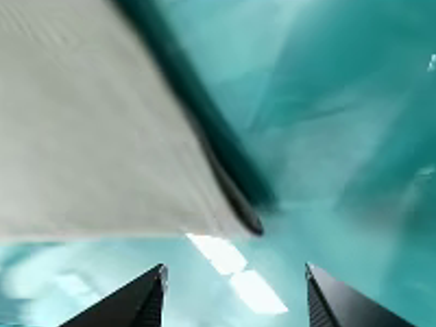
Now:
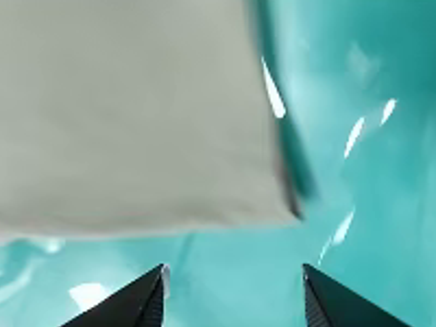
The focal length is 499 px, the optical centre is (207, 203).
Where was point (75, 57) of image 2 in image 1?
out of view
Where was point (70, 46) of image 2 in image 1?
out of view
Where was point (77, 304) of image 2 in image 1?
[103, 280]
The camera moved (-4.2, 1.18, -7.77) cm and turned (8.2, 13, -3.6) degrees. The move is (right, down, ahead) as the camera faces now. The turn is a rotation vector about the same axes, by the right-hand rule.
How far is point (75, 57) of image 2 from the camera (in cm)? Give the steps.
Match in image 1: out of view, so can't triangulate
Depth ≈ 23.2 cm
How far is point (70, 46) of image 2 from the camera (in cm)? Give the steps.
Match in image 1: out of view, so can't triangulate
Depth ≈ 23.0 cm
